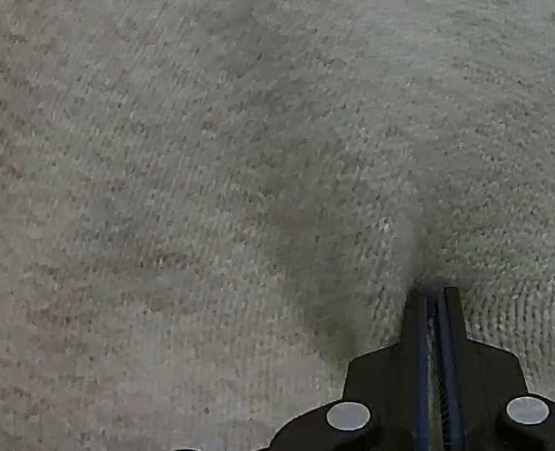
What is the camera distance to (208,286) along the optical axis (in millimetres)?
119

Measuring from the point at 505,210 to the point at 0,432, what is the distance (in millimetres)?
131

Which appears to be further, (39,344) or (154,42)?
(154,42)

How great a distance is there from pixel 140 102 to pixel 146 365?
2.45 inches

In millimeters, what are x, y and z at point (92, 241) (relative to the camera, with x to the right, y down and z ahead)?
(-43, 4, 118)

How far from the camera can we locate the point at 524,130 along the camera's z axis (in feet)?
0.398

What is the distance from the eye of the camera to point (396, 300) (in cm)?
11.2

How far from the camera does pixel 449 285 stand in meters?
0.114

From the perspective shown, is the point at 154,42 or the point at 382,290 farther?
the point at 154,42

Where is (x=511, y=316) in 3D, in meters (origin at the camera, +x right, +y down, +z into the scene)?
(0.052, 0.022, 0.111)

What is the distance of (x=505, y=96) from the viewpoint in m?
0.123

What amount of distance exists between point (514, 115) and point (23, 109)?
127 mm

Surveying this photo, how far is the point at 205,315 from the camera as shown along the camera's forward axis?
11.7cm

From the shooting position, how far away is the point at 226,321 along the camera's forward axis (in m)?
0.116

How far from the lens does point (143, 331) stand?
115 mm

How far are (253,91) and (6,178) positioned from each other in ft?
0.219
